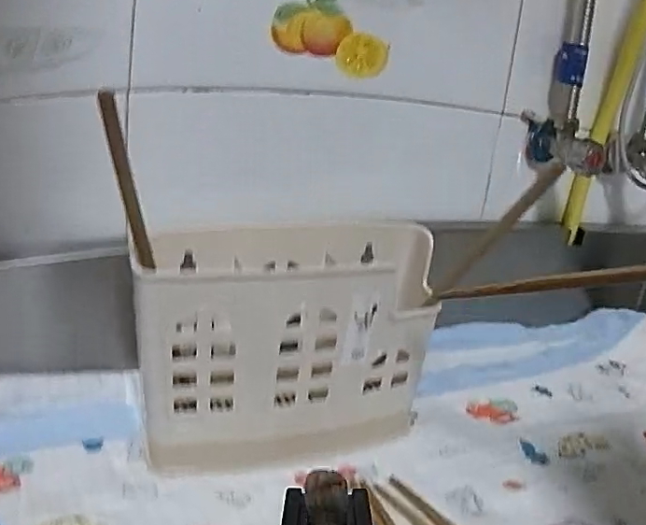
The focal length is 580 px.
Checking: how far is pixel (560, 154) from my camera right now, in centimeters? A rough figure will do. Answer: 51 cm
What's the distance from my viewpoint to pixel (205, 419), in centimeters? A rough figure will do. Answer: 34 cm
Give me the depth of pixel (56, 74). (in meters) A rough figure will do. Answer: 0.35 m
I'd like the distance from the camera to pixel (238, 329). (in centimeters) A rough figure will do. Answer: 32 cm
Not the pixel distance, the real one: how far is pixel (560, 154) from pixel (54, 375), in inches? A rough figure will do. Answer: 19 in
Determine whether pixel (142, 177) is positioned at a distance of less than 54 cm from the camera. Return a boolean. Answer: true
